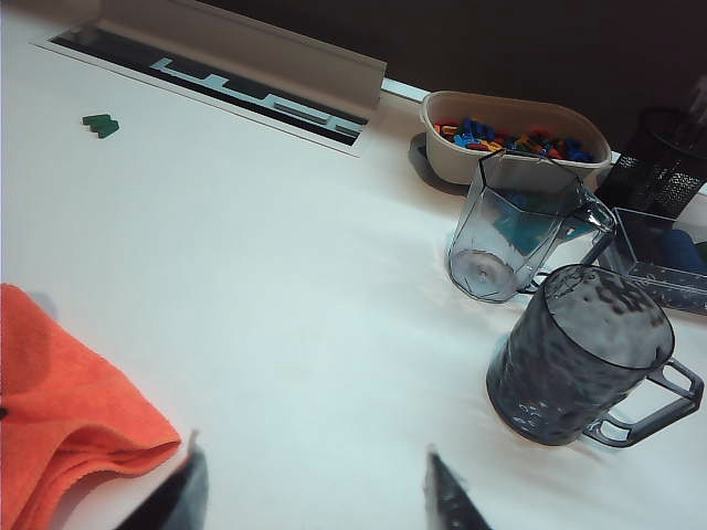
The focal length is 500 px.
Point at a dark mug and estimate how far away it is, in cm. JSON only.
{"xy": [592, 336], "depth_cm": 34.4}
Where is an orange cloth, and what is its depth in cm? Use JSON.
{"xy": [77, 420], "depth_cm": 27.2}
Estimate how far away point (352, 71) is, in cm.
58.0
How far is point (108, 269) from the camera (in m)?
0.369
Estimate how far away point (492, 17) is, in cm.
52.3
